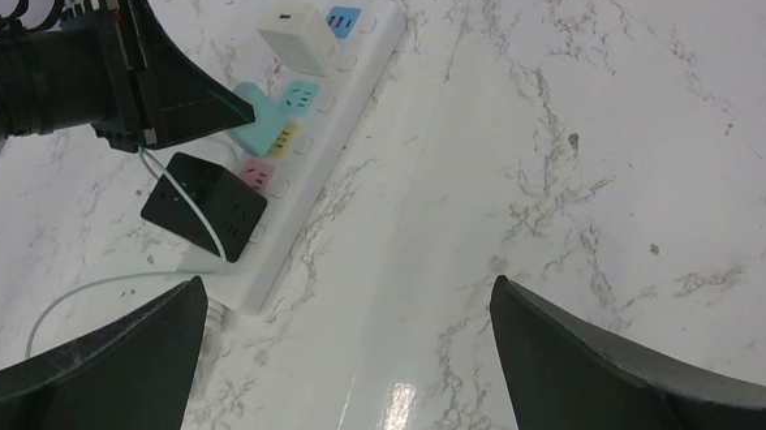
At which pixel can you see the strip, and how far away, in inches? Answer "null" if you can't see it.
Answer:
(330, 104), 17.0 in
Ignoring left-right and up-down, how far ahead of the fingers along the gripper's pointing direction is the plug at (261, 136)? Answer "null" if you can't see it.
Answer:
9.3 in
the open rice cooker lid at (258, 136) less than 30 in from the end effector fingertips
(yes/no)
Answer "null" if you can't see it.
Answer:
null
Find the black adapter and give the pixel. Answer "null" if you can't see it.
Answer:
(203, 205)
